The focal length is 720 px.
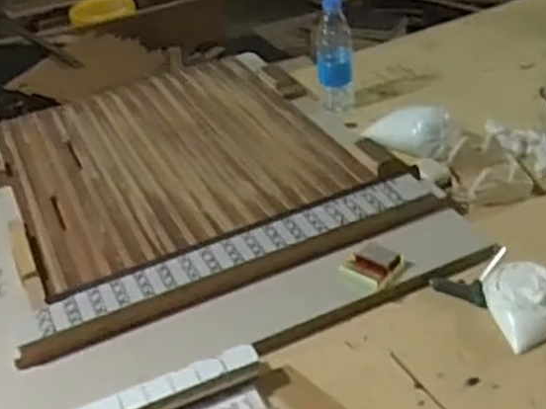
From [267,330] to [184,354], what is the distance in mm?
107

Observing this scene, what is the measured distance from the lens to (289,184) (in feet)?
3.619

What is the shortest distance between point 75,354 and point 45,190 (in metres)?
0.387

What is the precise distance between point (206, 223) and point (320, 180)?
192 mm

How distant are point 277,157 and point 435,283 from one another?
36.1cm

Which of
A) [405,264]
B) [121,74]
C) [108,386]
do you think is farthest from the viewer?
[121,74]

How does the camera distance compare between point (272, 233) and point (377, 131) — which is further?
point (377, 131)

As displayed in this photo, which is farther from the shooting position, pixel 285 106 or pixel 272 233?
pixel 285 106

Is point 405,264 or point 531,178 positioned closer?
point 405,264

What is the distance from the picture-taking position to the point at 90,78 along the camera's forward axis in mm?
2449

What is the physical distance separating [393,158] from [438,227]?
17.5cm

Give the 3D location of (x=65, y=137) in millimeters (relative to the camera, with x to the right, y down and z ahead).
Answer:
(-381, -123, 1306)

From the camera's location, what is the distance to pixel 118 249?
1.010 m

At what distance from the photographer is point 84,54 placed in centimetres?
245.9

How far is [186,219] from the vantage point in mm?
1056

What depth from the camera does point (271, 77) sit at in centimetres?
141.4

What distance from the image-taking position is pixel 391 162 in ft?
3.720

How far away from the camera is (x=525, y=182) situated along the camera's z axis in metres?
1.085

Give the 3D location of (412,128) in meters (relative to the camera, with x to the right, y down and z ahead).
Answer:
(0.230, -0.124, 1.186)

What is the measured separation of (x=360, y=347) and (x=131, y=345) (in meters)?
0.280

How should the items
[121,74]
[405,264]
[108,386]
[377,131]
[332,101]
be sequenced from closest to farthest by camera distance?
[108,386], [405,264], [377,131], [332,101], [121,74]

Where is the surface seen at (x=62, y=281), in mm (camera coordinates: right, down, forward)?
(-282, 103, 954)

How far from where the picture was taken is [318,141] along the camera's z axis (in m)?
1.196
